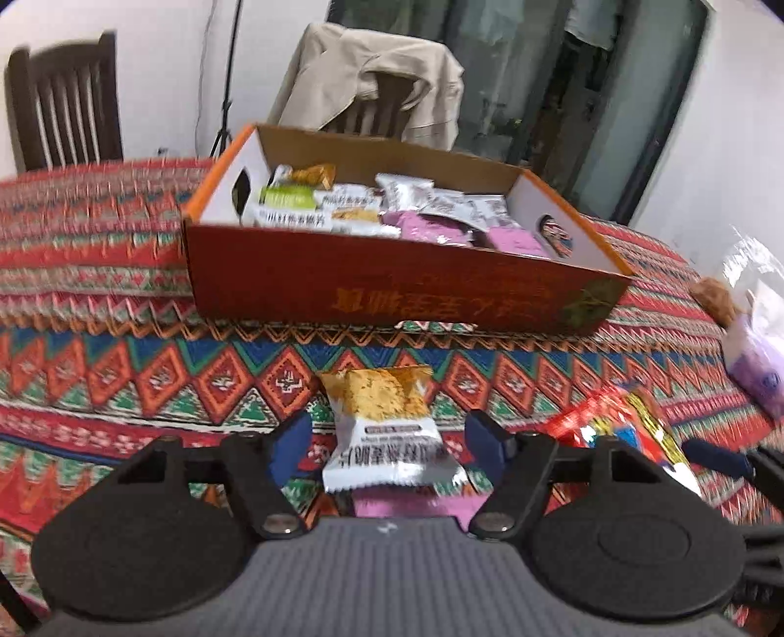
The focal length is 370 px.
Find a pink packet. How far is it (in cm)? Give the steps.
Position in the image: (415, 229)
Edge pixels: (397, 224), (467, 233)
Size in pixels = √((467 − 397)² + (233 − 224)²) = 71 px
Actual size ≈ 6.3 cm
Depth = focal length × actual size ÷ size in pixels = 370 × 6.3 ÷ 71 = 32.8 cm
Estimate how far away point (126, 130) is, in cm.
75.8
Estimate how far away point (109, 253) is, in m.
0.23
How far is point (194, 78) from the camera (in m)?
1.04
